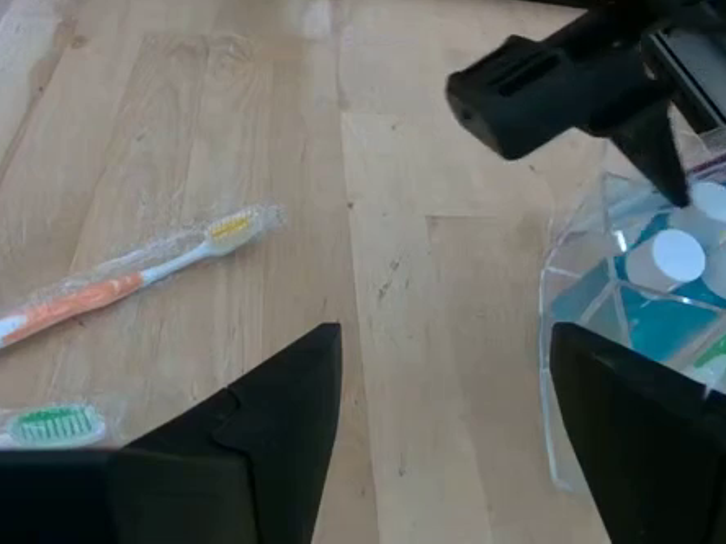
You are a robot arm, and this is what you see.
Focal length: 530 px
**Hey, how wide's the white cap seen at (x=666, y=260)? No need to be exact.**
2 cm

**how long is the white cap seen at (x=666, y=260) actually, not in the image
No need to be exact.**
3 cm

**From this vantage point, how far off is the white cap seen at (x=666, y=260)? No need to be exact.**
21 cm

